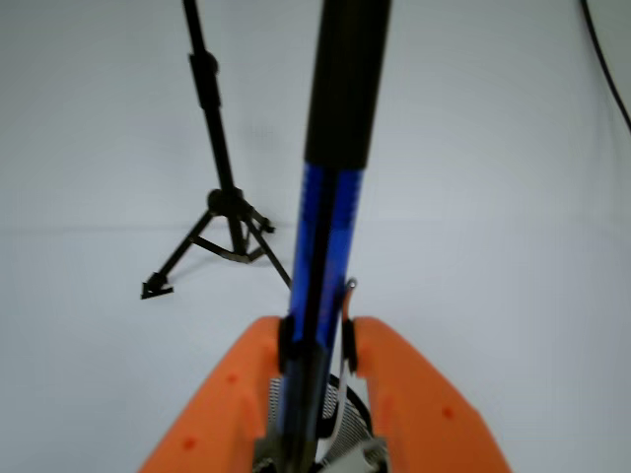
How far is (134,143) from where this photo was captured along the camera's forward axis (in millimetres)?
394

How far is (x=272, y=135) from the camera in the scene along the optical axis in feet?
1.306

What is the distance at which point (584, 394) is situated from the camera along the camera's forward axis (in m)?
0.275

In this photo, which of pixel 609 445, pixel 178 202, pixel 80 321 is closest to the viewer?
pixel 609 445

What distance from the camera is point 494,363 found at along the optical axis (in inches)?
11.71

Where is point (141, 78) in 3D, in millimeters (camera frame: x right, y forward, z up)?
(-198, 360, 176)

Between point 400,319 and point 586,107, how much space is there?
34.9 centimetres

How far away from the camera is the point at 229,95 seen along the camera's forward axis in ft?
1.221

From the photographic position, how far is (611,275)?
392 mm

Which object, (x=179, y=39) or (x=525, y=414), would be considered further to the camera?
(x=179, y=39)

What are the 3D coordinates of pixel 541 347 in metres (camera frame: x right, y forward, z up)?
(0.199, 0.312, -0.097)

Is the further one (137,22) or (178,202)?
(178,202)

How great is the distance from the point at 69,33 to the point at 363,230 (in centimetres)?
38.3

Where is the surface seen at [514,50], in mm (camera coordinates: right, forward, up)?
(207, 371, 212)

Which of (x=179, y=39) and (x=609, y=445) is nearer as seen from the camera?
(x=609, y=445)

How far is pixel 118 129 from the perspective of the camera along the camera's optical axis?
385mm

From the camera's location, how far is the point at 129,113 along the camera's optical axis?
0.377 metres

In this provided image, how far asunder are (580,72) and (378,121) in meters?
0.238

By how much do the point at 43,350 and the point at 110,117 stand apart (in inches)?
9.85

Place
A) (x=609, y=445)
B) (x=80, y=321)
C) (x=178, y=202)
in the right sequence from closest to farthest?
(x=609, y=445) < (x=80, y=321) < (x=178, y=202)

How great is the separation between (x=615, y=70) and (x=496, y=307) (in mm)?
316

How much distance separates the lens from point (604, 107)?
1.337ft

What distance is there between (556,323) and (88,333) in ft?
1.490
